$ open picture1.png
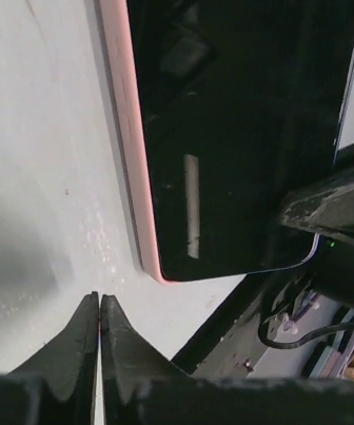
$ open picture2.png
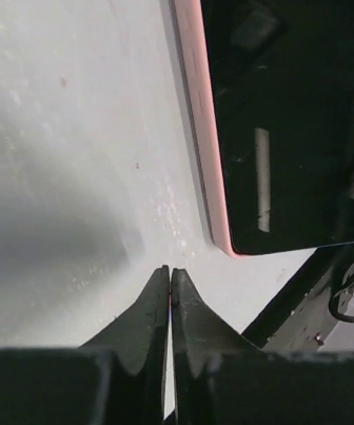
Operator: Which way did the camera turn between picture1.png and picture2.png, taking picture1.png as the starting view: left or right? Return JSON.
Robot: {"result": "left"}
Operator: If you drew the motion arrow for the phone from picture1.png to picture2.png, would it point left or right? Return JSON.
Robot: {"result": "right"}
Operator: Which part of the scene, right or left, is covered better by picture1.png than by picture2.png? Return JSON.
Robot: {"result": "right"}
